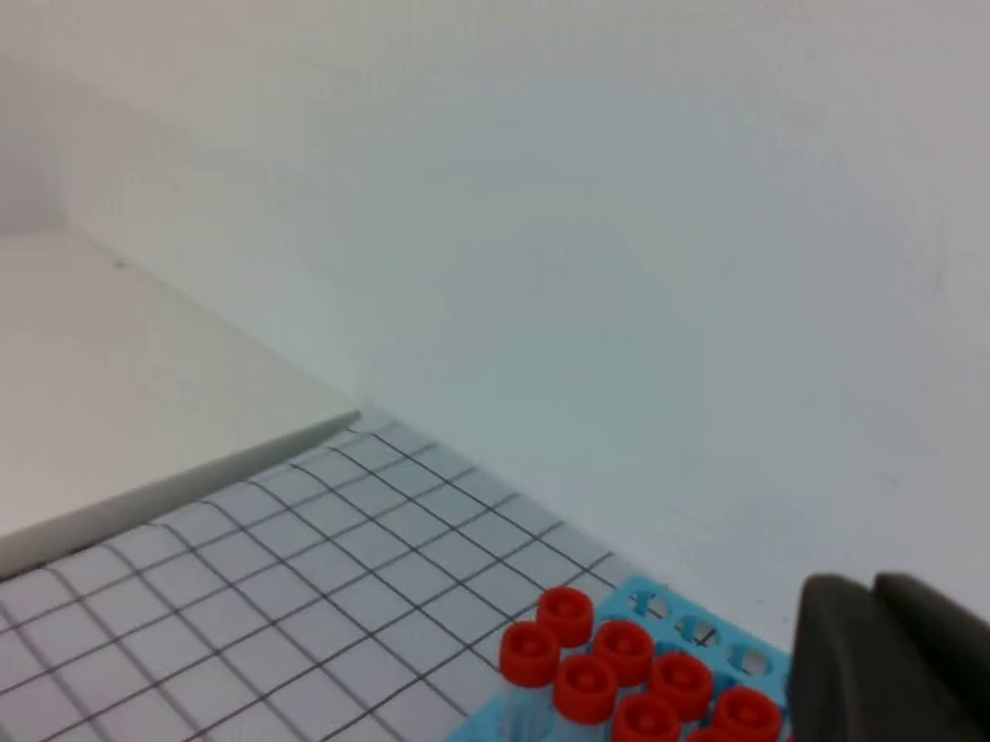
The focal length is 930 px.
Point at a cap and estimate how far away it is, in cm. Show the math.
Pixel: (531, 650)
Opposite edges: (529, 622), (529, 687)
Size in pixels = 687 - 622 = 65 px
Actual size ~ 3.1 cm
Depth = focal length * actual size / size in pixels = 930 * 3.1 / 65 = 44.4 cm
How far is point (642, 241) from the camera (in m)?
0.568
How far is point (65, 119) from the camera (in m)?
1.026
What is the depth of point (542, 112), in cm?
58.9
